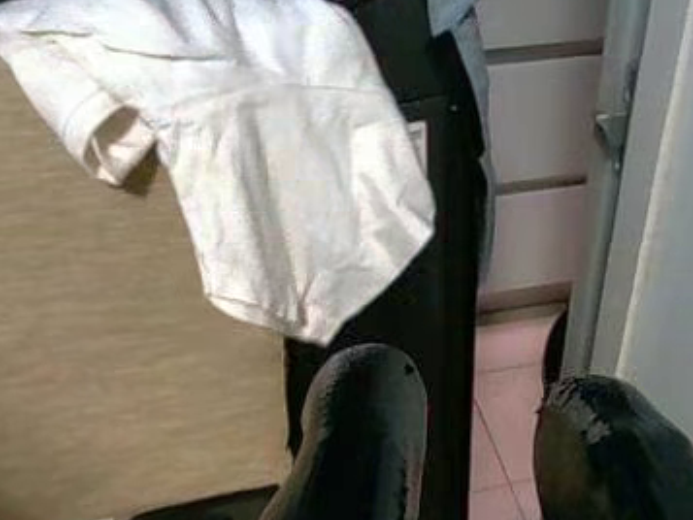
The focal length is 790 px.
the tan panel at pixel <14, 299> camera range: 410 mm.
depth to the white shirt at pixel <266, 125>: 372 mm.
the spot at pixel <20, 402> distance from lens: 438 mm.
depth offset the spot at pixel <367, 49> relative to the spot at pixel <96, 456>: -78 mm.
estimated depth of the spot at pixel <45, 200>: 388 mm.
